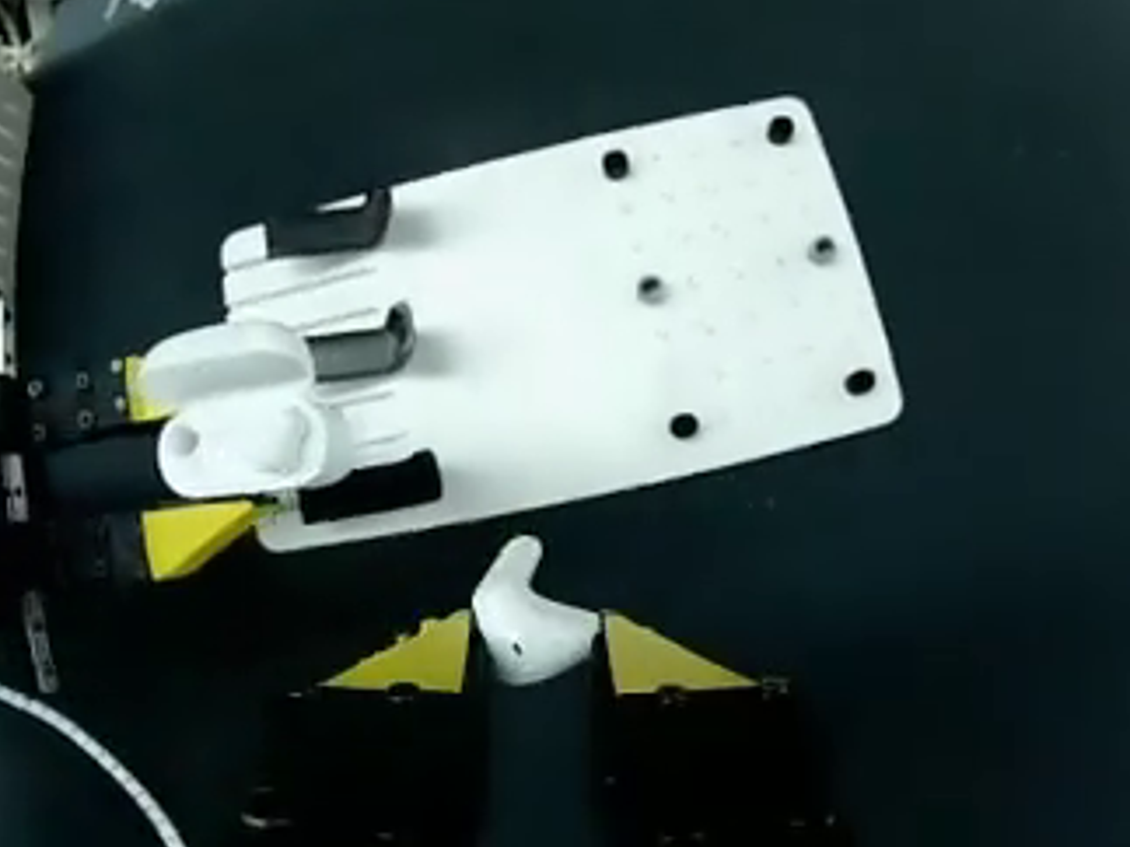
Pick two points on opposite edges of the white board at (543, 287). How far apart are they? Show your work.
Real size ≈ 15.8 cm
Endpoints: (515, 157), (588, 496)
Size in the image = √((588 − 515)² + (496 − 157)²) = 347 px
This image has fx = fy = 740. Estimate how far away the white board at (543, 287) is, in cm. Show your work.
Distance from the camera = focal length × real size / size in the image = 740 × 15.8 / 347 = 33.7 cm
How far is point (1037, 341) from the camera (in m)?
0.300
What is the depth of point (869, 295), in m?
0.309
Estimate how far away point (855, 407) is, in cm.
30.0
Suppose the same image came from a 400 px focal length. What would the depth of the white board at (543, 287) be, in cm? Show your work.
Distance from the camera = focal length × real size / size in the image = 400 × 15.8 / 347 = 18.2 cm
